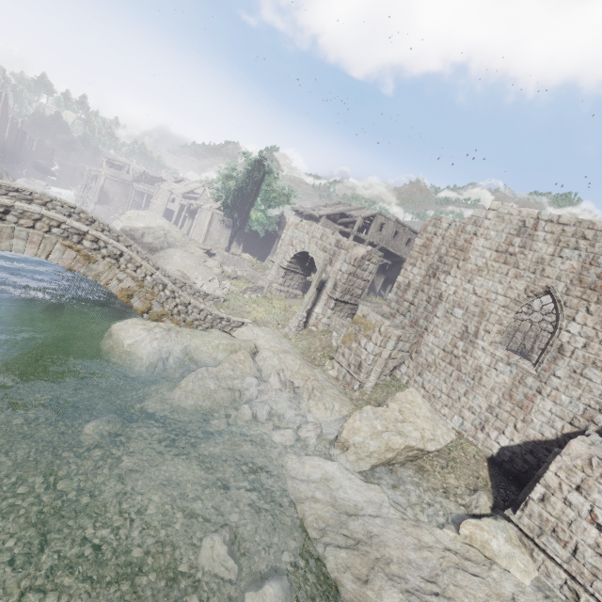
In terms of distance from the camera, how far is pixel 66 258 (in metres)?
11.1

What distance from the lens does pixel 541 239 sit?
12172 mm

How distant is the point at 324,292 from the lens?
19500 mm

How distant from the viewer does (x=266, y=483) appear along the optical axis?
352 inches

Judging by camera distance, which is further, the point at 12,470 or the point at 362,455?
the point at 362,455

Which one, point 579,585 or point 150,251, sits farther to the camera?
point 150,251

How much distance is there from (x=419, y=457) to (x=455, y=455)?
2.09 metres

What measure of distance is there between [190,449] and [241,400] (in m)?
2.92

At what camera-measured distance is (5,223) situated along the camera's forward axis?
386 inches

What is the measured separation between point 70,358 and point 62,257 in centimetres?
382

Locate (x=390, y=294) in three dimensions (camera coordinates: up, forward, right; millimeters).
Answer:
(335, 16484, 4920)

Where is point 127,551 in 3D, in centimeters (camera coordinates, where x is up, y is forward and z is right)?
(-534, 641, -370)

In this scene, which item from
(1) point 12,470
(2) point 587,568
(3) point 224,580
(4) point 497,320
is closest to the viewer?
(3) point 224,580

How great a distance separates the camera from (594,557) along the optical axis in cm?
757

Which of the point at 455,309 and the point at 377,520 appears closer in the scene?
the point at 377,520

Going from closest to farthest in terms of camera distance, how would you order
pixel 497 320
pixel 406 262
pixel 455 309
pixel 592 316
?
pixel 592 316 < pixel 497 320 < pixel 455 309 < pixel 406 262

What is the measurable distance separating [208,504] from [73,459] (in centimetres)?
372

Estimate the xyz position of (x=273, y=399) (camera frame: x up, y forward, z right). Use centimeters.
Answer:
(-402, 1230, -113)

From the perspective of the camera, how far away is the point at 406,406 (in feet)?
36.3

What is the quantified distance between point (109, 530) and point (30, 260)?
1928 centimetres

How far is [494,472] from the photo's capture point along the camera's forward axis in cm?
1114

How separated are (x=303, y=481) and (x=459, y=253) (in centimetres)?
1207

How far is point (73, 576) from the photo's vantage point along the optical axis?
5773 millimetres
